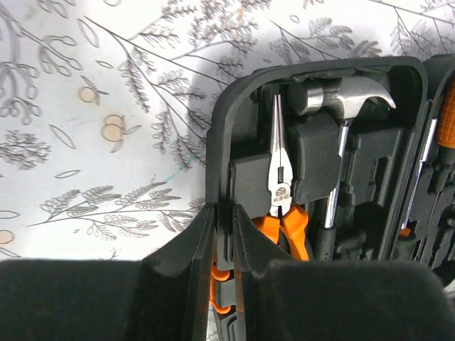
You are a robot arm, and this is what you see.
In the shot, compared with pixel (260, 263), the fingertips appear higher.
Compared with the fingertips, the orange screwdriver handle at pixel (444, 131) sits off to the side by 167 millimetres right.
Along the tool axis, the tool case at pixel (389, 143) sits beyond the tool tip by 51 millimetres.
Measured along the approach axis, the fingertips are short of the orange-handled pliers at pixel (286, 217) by 8 millimetres.
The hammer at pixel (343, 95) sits 91 millimetres from the gripper's fingertips.
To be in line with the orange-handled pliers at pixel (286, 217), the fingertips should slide 39 millimetres right.
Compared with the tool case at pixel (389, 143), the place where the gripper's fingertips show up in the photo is lower.
